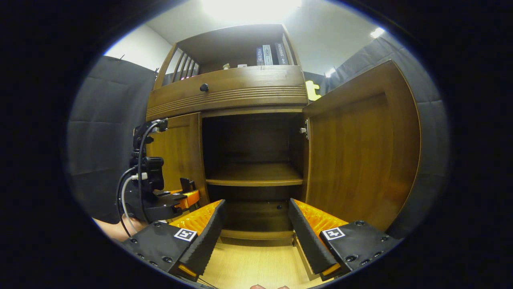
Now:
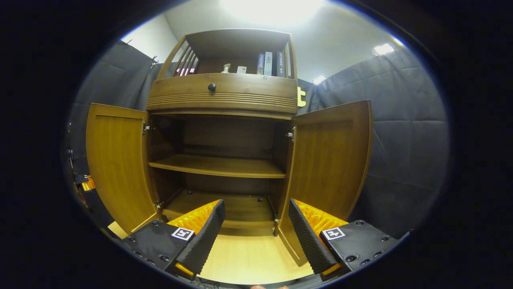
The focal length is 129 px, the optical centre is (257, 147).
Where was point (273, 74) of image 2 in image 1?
[275, 66]
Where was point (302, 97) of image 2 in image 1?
[316, 91]
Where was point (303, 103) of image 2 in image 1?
[318, 96]
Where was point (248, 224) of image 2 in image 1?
[265, 236]
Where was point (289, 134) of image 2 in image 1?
[302, 129]
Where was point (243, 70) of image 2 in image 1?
[244, 68]
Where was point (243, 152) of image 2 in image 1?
[258, 156]
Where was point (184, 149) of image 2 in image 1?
hidden
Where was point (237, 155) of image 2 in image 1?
[252, 160]
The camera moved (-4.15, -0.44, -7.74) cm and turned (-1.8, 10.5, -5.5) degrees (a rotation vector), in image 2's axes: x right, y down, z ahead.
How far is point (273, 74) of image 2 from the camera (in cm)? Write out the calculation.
In image 1: (275, 66)
Lens distortion: too large to triangulate
Depth ≈ 51.4 cm
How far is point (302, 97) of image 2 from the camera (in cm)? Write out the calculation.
In image 1: (316, 91)
Lens distortion: too large to triangulate
Depth ≈ 113.9 cm
